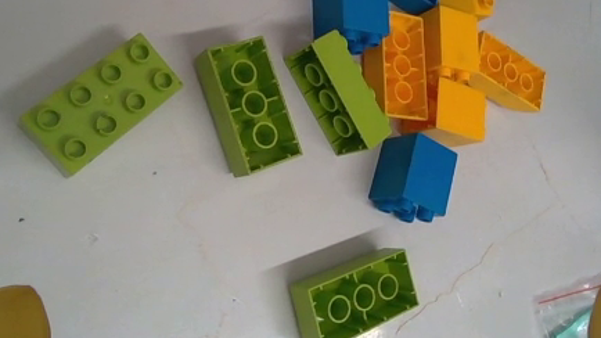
Input: If something were placed exactly halfway between the big blue brick at <413, 179> and the small lime-green studded plastic brick at <87, 114>, would it appear to the right of the big blue brick at <413, 179>?
Output: No.
Input: If the small lime-green studded plastic brick at <87, 114> is handed over to where the big blue brick at <413, 179> sits, which way does it travel in the image, left or right?
Output: Right.
Input: Once the picture is rotated 180 degrees, which would have the larger top-origin y pixel value, the lime green lego at <327, 75> or the big blue brick at <413, 179>?
Output: The lime green lego.
